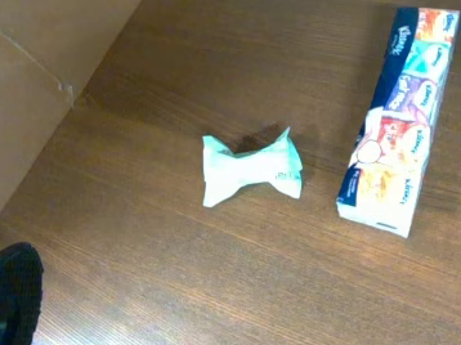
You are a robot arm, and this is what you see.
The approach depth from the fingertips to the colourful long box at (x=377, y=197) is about 25.9 cm.
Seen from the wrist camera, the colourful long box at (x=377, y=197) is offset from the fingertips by 10.6 cm right.
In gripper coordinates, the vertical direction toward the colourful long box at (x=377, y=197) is down.
